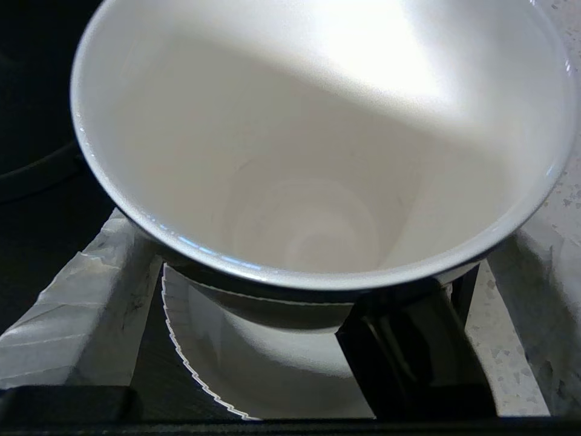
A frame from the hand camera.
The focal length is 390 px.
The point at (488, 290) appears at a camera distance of 0.148 m.
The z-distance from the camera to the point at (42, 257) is 0.152 m.
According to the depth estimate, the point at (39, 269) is 0.150 m from the camera.
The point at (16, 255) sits 0.152 m from the camera.
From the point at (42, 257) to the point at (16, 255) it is 0.011 m.
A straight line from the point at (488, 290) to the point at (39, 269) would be 0.173 m long.
